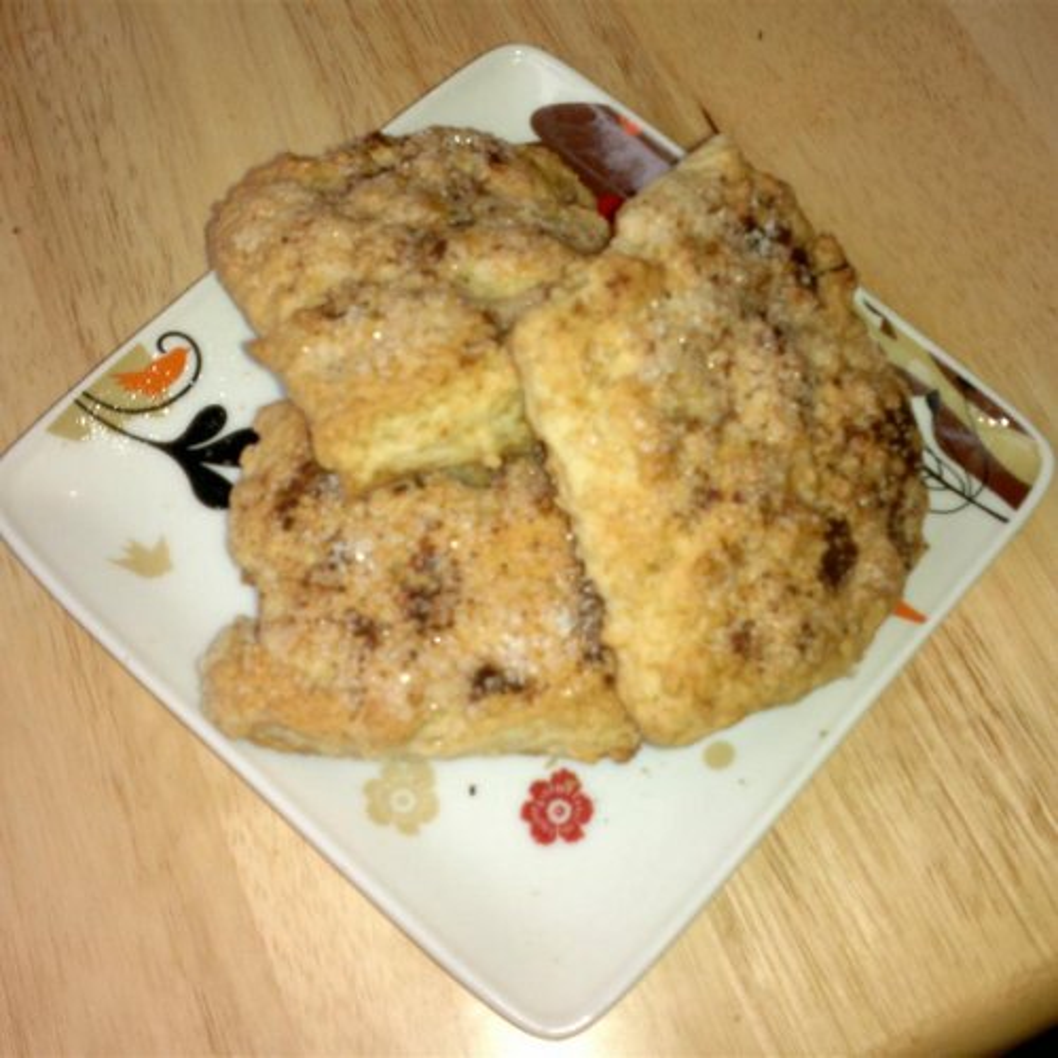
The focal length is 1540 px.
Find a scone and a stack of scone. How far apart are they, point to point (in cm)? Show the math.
Scone: pixel (722, 447), depth ~ 31.8 cm
Stack of scone: pixel (546, 453), depth ~ 31.9 cm
Offset across the image ~ 3.6 cm
Depth offset = 31.9 - 31.8 = 0.1 cm
Total distance = sqrt(offset across the image**2 + depth offset**2) = sqrt(3.6**2 + 0.1**2) = 3.6 cm
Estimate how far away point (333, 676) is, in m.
0.326
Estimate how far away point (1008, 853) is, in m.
0.358
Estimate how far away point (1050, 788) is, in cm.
36.4
